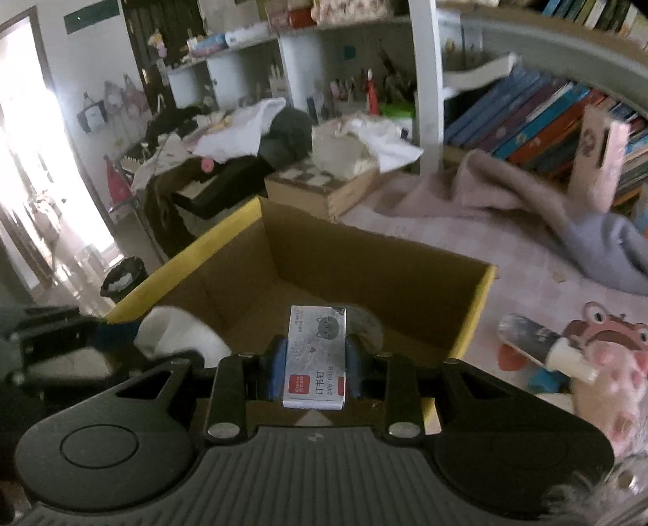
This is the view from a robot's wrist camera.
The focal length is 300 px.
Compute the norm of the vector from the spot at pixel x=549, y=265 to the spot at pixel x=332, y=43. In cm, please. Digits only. 81.3
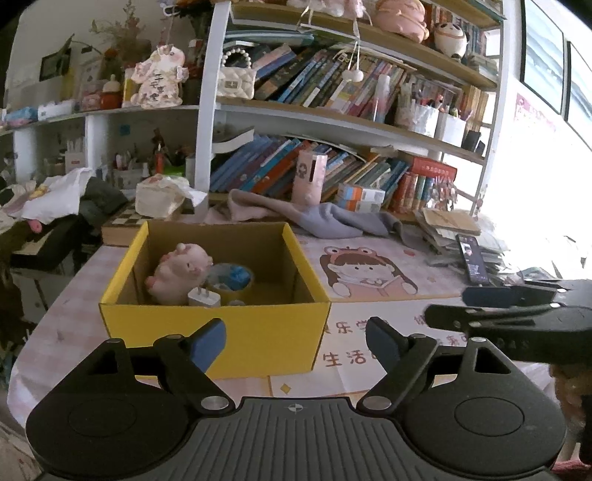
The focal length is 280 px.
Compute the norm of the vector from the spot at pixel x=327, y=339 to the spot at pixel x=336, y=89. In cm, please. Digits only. 70.1
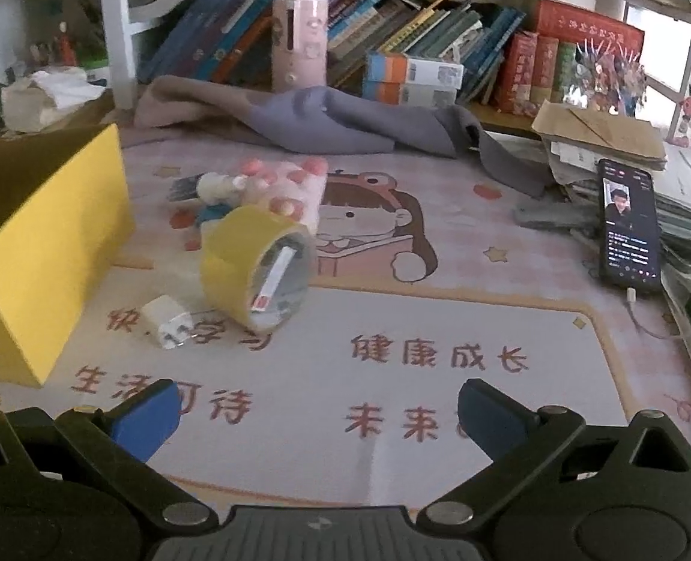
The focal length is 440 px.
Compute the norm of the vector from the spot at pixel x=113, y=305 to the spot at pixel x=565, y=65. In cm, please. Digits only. 78.8
